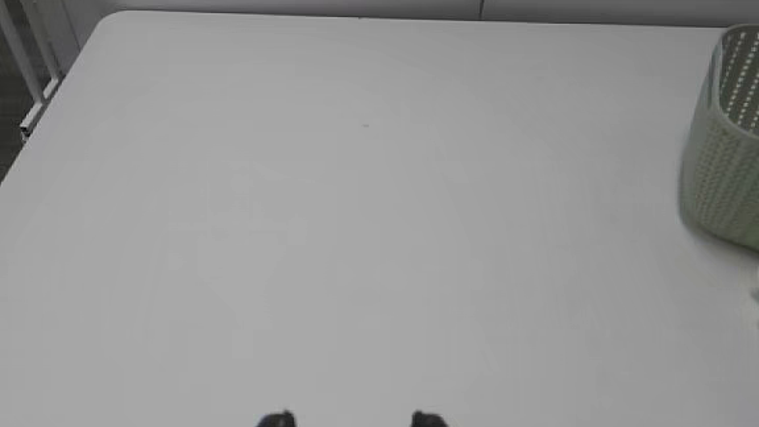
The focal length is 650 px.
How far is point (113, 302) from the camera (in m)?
0.421
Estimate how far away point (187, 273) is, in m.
0.433
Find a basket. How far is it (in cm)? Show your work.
Location: (720, 183)
Opposite edges: (719, 38), (719, 236)
Size in the image = 236 - 38 = 198 px
Actual size: about 13.1 cm
Depth = focal length * actual size / size in the image = 650 * 13.1 / 198 = 43.0 cm
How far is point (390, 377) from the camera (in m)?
0.377
